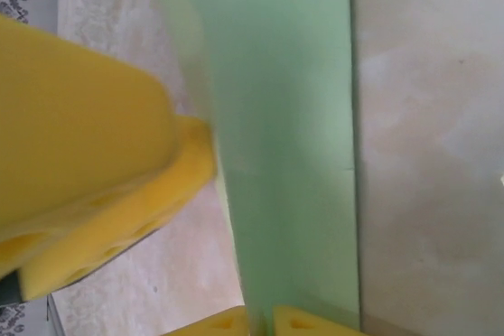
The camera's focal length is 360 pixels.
<question>Robot, how far are your fingertips from the green paper seen at (288, 148)? Report lengths in centimetres. A rough figure will do.</question>
<answer>roughly 5 cm</answer>
